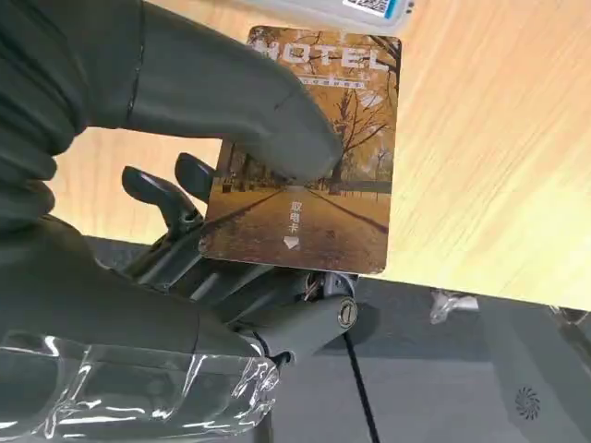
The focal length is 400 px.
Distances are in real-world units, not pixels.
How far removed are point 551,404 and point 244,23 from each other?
4.206 feet

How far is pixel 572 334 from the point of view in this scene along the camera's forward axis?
1.644m

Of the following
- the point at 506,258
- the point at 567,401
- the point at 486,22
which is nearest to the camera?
the point at 486,22

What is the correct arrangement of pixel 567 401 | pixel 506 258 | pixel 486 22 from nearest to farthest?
pixel 486 22 → pixel 506 258 → pixel 567 401

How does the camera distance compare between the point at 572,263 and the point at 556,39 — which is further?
the point at 572,263

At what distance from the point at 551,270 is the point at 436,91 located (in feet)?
0.856

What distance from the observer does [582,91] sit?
0.910 ft

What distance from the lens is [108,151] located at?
24.2cm

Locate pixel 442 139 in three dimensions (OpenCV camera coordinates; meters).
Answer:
(0.106, -0.059, 0.280)

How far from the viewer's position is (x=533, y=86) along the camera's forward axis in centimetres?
26.8

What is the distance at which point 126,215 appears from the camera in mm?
270

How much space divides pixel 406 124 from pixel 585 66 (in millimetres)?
137

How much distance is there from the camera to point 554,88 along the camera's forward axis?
272 mm

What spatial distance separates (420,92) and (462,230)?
0.141 metres

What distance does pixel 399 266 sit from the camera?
352mm

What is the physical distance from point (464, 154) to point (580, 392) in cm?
116.5

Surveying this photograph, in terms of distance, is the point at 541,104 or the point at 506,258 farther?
the point at 506,258

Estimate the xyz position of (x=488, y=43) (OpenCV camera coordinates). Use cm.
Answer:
(12.3, -11.3, 24.3)

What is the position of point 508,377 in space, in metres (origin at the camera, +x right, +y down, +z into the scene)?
(0.675, 0.494, 1.206)

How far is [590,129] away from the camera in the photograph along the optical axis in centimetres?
29.9

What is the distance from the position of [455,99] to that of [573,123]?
0.369 feet

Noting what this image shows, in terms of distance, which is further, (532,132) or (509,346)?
(509,346)

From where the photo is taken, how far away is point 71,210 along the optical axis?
259mm
